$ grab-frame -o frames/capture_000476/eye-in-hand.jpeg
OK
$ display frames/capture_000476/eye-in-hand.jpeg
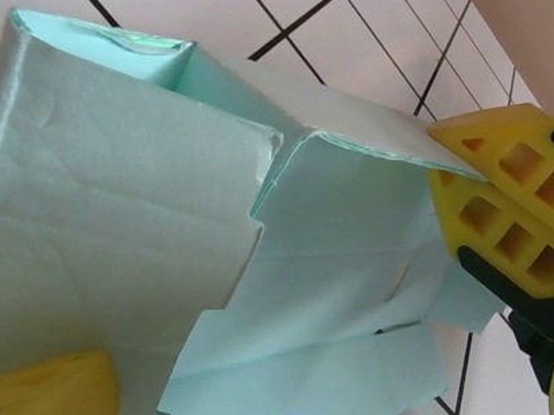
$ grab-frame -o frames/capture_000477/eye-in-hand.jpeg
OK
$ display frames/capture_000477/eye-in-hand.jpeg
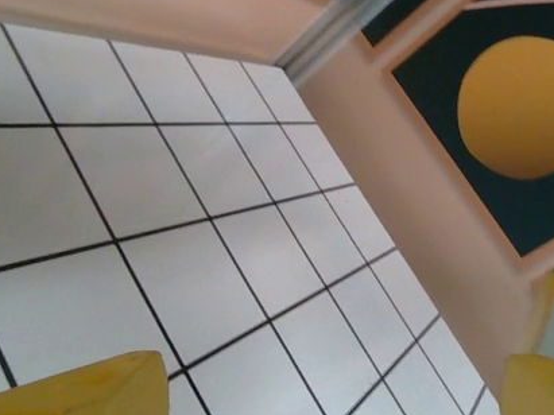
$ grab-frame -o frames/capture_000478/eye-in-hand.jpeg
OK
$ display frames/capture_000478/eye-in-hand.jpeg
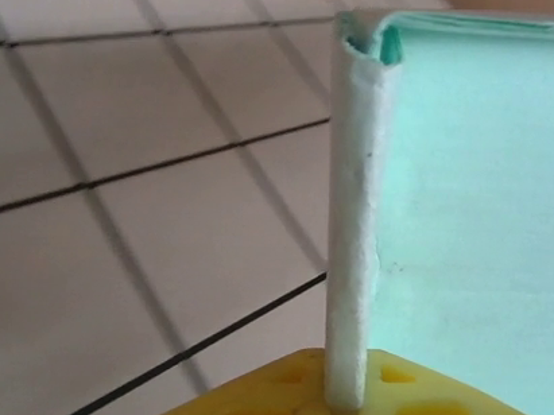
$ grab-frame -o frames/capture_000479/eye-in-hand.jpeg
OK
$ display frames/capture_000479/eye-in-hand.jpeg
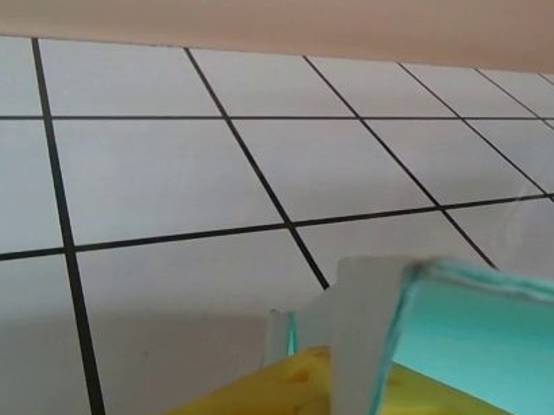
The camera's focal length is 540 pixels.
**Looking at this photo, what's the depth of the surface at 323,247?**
about 25.9 cm

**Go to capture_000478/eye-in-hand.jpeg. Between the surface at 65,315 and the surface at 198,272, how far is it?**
about 6.6 cm

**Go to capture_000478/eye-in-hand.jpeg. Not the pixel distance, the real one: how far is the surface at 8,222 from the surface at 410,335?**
about 20.5 cm

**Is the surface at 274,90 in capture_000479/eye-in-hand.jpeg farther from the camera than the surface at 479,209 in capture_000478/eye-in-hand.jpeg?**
yes

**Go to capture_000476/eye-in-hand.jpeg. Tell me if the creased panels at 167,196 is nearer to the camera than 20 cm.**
yes

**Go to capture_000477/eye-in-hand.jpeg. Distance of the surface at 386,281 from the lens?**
about 61.9 cm

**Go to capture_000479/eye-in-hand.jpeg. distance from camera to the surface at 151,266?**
about 22.6 cm

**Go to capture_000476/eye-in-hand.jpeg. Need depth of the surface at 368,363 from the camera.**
about 23.2 cm

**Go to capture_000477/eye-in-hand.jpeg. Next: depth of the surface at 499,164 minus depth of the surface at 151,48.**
about 12.1 cm

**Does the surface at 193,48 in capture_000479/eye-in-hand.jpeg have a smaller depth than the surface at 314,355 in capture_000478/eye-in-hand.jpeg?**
no

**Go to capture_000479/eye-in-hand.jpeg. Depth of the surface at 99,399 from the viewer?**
about 17.8 cm

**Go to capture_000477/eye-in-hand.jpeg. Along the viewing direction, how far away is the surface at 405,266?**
about 67.5 cm

